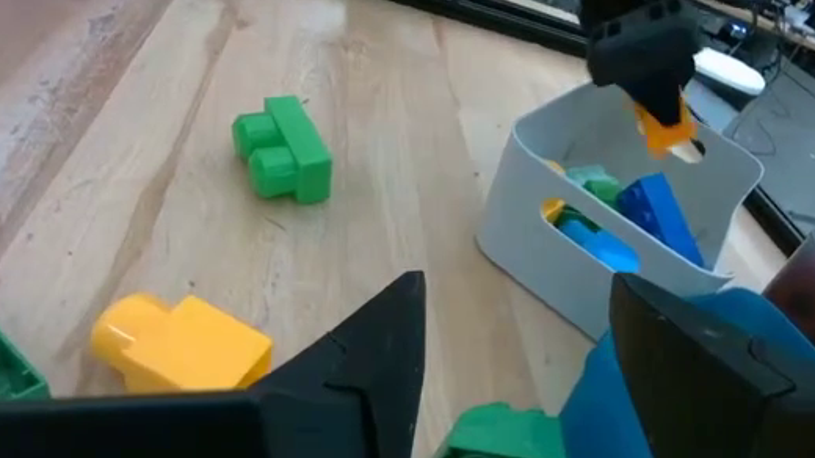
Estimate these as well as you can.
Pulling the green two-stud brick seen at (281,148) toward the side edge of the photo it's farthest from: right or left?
right
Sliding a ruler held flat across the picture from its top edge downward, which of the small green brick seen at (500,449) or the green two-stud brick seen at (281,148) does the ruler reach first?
the green two-stud brick
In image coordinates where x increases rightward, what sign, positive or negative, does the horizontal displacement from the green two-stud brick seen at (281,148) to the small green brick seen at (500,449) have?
positive
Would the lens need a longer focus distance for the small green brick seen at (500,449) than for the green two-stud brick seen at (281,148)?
no
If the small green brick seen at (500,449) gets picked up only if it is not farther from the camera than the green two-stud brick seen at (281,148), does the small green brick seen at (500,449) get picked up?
yes
